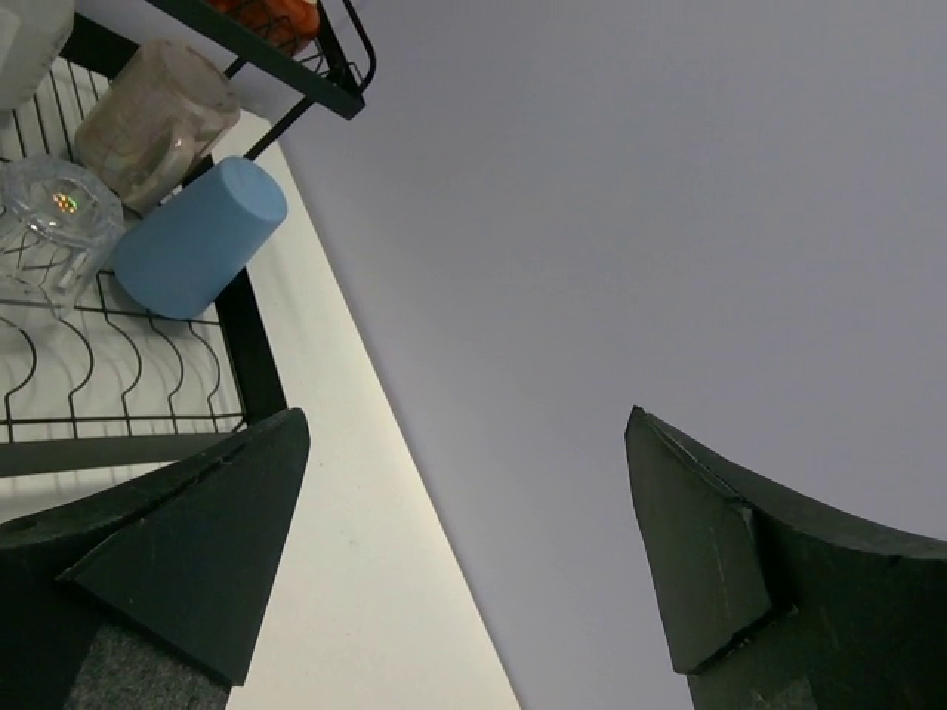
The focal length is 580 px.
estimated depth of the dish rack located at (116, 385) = 0.428 meters
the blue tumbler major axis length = 0.146 meters
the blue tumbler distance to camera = 0.448 meters
